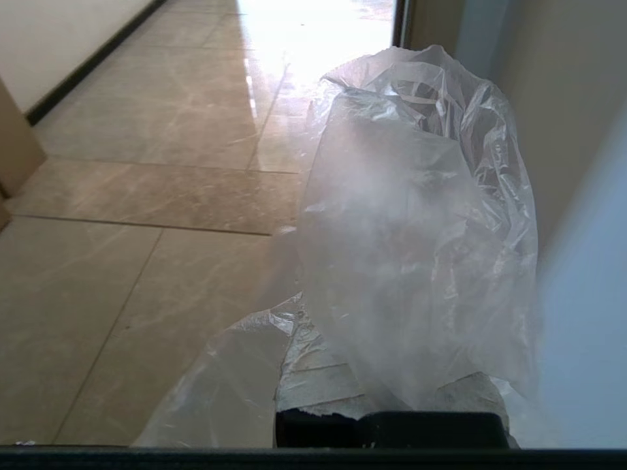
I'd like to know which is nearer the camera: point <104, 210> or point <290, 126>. point <104, 210>
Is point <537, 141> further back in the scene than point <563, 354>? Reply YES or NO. YES
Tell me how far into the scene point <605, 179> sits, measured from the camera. 34.4 cm
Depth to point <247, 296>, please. 91.9 cm
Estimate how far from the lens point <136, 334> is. 86.1 cm
